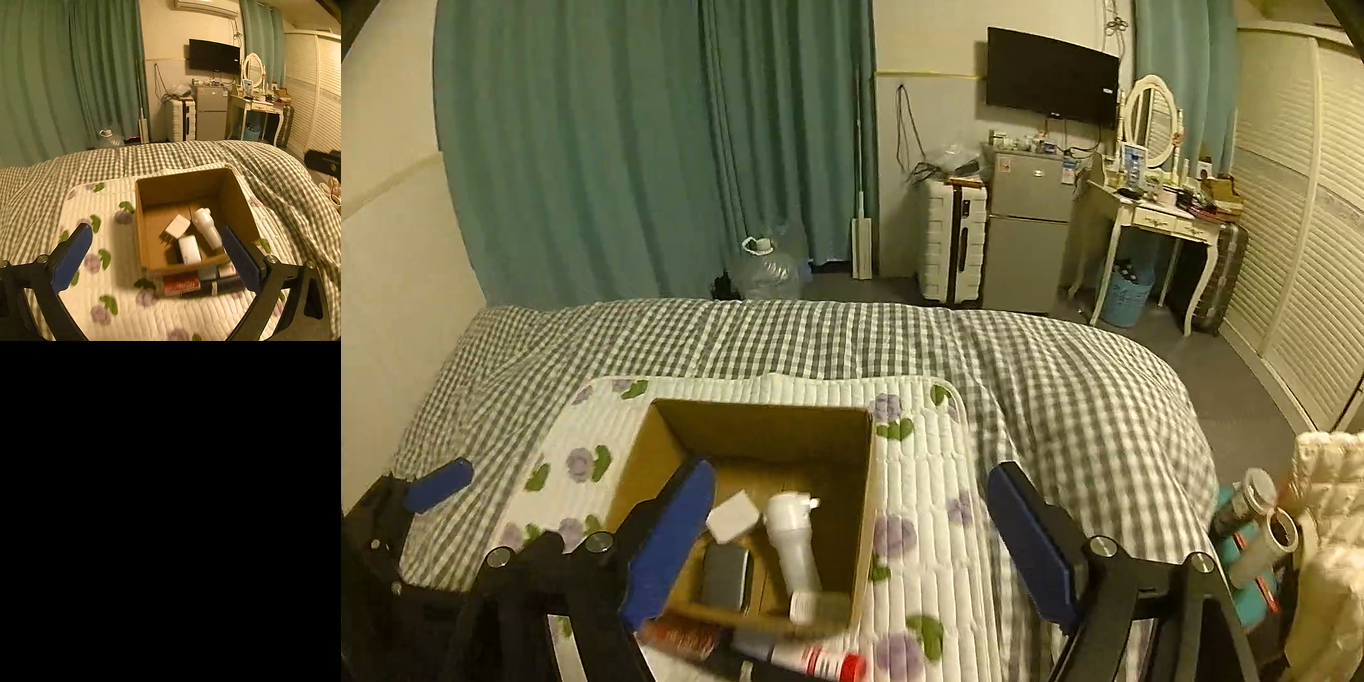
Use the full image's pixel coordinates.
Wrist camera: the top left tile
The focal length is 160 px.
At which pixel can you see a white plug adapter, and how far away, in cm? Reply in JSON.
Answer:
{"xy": [177, 226], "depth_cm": 35.2}

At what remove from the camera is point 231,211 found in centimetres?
36.1

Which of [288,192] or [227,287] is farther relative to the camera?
[288,192]

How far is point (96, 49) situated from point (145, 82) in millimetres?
863

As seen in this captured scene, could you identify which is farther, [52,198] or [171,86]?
[171,86]

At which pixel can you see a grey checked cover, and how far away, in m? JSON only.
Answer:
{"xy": [189, 155], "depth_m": 0.584}

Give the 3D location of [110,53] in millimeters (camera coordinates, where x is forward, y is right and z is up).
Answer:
(1585, -728, 1530)

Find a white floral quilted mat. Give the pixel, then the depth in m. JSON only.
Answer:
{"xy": [99, 204], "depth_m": 0.401}

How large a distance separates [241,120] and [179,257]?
2159 millimetres

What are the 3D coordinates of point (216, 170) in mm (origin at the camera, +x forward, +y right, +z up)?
(363, 107, 1)

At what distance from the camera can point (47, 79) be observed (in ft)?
3.218

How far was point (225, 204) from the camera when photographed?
39.0 cm

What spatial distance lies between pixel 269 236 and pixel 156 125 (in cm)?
212.5

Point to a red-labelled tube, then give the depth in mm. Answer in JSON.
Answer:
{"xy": [181, 285], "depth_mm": 243}

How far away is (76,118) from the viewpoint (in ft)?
5.608

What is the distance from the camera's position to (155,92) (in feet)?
6.436

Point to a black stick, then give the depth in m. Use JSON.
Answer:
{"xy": [225, 285], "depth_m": 0.243}

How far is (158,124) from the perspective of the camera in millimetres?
2239

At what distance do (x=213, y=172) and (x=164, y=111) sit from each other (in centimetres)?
195.1

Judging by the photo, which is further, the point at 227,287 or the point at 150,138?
the point at 150,138

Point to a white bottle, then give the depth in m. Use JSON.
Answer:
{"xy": [206, 227], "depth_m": 0.338}

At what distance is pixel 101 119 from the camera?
2.052m

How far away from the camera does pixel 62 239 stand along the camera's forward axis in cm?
28.1
